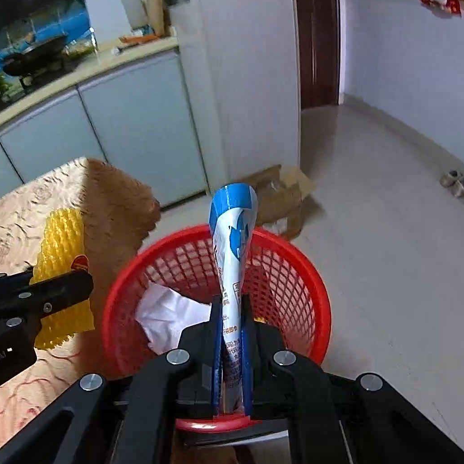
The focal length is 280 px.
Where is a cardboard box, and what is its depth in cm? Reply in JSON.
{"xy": [282, 189], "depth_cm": 98.0}
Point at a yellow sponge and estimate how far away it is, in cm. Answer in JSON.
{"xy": [62, 242], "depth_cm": 13.9}
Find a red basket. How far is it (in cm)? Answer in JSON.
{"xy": [287, 291], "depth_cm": 29.5}
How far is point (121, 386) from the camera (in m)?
0.071
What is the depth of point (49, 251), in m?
0.134
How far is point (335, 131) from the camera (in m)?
1.668
